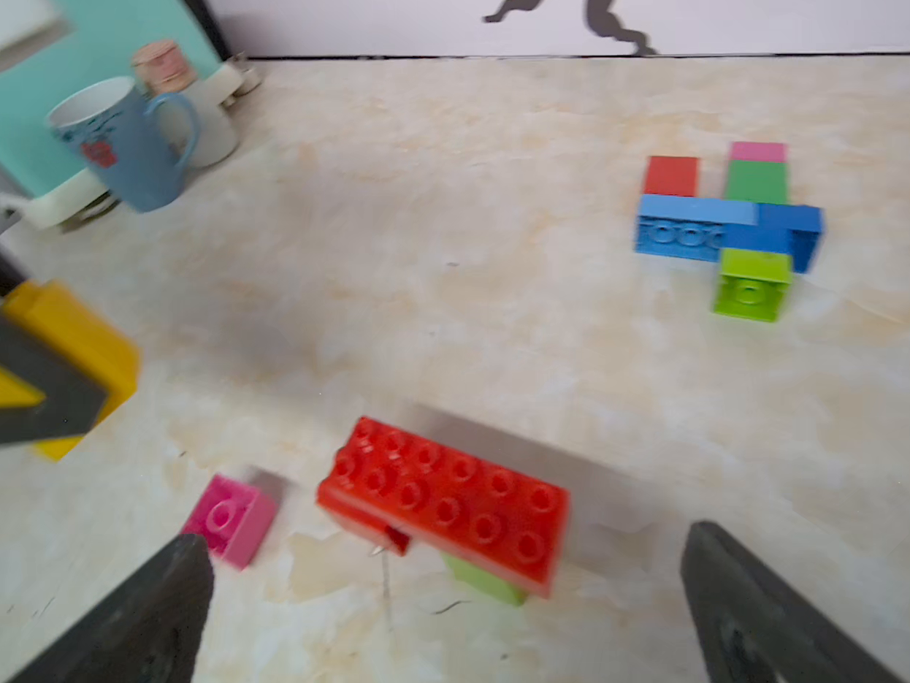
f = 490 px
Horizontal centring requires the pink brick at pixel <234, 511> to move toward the right.
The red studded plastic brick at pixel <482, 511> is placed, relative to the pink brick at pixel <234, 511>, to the right in this shot.
